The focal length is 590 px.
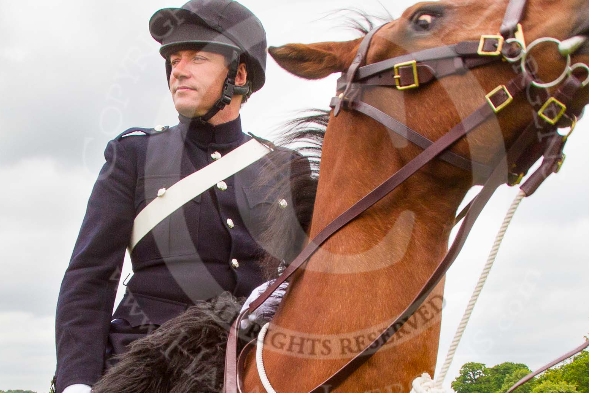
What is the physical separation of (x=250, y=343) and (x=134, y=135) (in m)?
1.87

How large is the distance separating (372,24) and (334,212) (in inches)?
47.9

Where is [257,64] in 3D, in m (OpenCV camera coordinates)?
(-0.27, -0.99, 4.39)

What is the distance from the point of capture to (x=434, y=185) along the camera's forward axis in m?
2.41

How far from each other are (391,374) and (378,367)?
54 mm

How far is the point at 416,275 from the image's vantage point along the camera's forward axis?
234cm

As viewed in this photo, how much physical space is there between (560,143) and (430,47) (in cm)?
66

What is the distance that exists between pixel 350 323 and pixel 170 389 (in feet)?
3.69

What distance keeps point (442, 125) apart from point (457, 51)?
0.31 metres

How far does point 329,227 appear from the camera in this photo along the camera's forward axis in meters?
2.48

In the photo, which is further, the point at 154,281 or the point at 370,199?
the point at 154,281

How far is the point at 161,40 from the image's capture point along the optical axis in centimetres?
425

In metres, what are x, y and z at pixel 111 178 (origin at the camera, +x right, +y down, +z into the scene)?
(-1.13, -0.11, 3.70)

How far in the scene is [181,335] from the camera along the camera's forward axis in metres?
2.97

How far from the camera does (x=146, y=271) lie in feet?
11.7

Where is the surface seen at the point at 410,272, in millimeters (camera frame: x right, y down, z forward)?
(465, 305, 2339)

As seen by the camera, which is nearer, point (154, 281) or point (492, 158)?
point (492, 158)

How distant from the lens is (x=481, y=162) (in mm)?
2338

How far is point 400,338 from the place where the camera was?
2229mm

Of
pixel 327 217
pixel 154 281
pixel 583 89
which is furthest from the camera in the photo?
pixel 154 281

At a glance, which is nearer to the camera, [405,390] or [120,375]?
[405,390]

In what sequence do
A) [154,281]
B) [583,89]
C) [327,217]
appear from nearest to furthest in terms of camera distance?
[583,89] < [327,217] < [154,281]

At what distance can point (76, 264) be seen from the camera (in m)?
3.47
